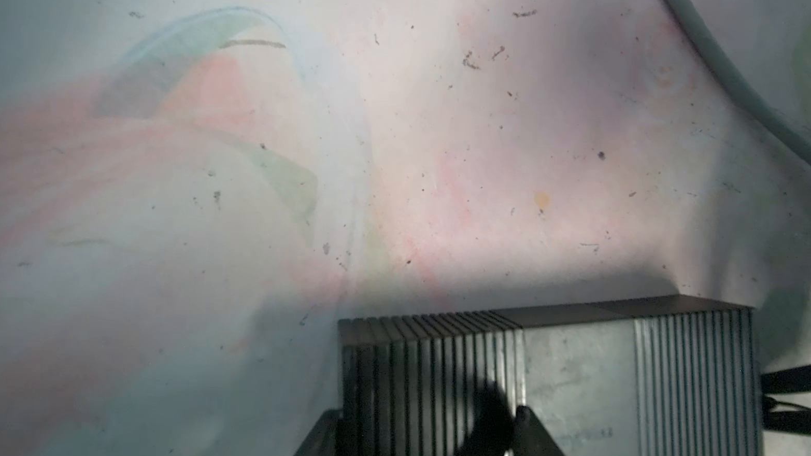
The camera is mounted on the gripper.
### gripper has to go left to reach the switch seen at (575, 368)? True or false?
false

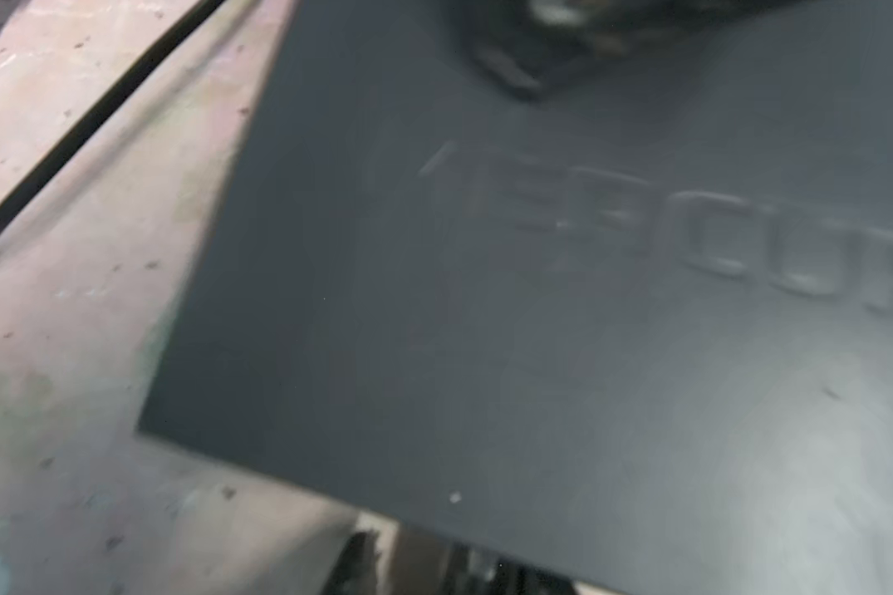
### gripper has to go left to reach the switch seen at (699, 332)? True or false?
false

